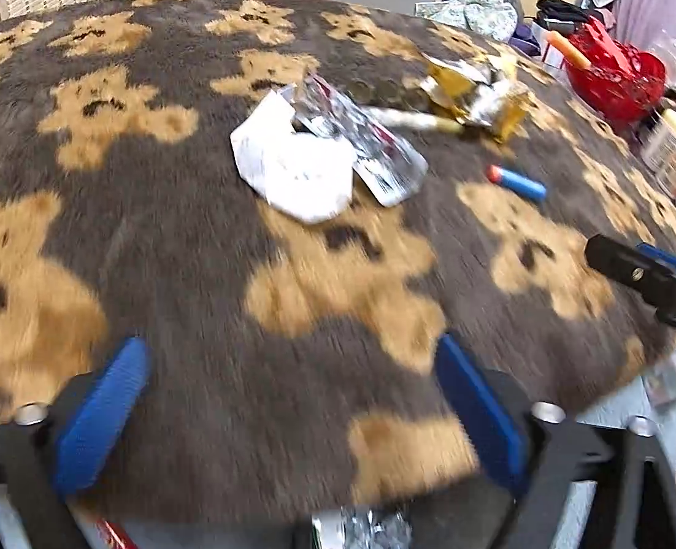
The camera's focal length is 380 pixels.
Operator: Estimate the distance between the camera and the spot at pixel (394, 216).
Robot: 8.3 inches
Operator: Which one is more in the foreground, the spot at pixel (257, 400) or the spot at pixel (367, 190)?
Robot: The spot at pixel (257, 400)
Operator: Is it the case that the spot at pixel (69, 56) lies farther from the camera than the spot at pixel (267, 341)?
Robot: Yes
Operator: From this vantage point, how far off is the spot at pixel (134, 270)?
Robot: 6.0 inches
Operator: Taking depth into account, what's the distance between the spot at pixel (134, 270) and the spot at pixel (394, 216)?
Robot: 5.5 inches
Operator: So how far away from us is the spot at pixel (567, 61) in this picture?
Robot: 19.3 inches
